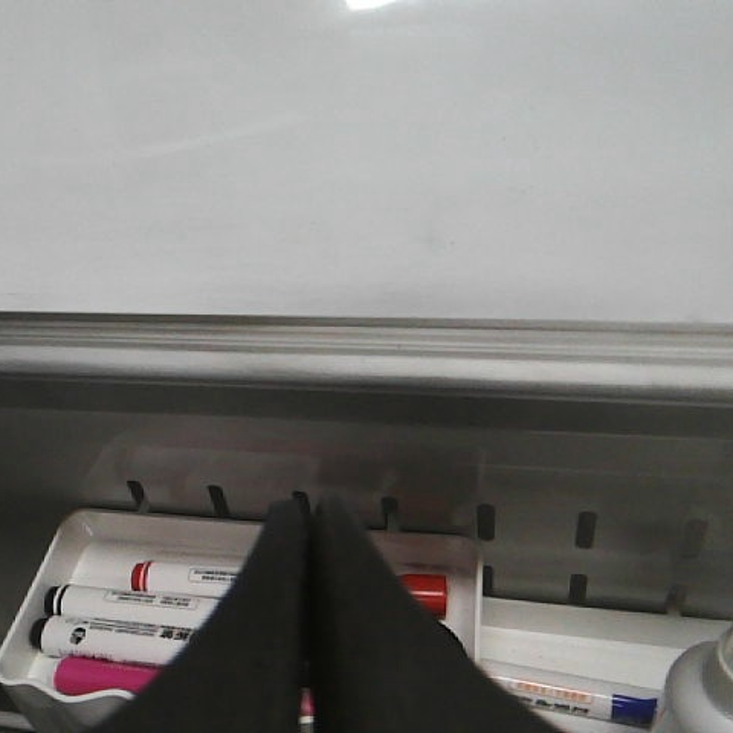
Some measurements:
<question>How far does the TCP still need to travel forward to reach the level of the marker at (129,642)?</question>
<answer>155 millimetres or so.</answer>
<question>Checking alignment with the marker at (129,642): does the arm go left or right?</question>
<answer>Left, I think.</answer>
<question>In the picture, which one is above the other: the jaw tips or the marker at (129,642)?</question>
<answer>In the picture, the jaw tips are above the marker at (129,642).</answer>
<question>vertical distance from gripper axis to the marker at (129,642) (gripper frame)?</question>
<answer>That's 155 millimetres down, gripper frame.</answer>
